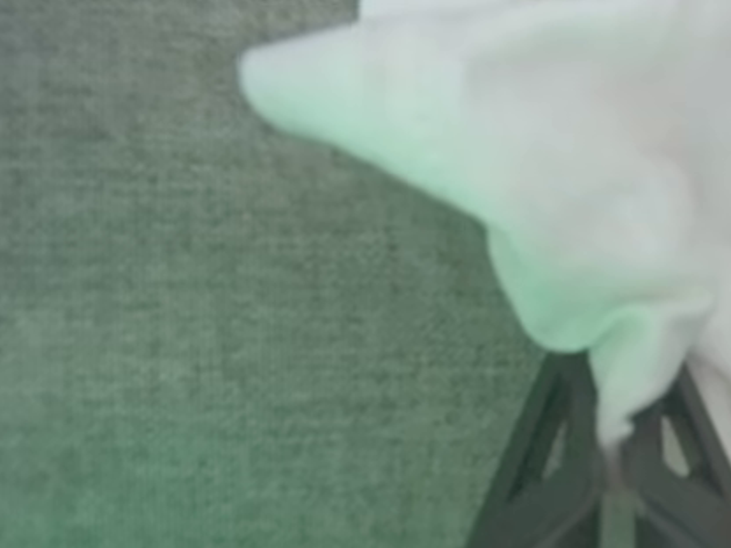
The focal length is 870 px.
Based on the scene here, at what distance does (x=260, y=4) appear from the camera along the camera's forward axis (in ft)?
0.351

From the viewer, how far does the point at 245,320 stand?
0.108m

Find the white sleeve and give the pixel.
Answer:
[633, 139]

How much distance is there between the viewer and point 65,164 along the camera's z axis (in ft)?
0.353

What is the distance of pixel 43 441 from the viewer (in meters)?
0.109

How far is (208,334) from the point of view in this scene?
10.8 centimetres

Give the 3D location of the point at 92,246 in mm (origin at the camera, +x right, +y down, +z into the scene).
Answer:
(-29, -3, 108)

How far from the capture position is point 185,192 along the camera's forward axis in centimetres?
10.7

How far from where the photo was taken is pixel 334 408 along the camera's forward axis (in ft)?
0.355

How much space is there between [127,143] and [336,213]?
2.4cm

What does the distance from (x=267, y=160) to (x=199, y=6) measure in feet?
0.063

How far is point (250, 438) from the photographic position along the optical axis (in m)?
0.108

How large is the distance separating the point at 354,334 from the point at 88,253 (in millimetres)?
30

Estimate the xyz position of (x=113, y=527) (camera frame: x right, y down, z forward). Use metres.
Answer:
(-0.026, 0.028, 0.109)

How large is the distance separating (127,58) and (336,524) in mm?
58
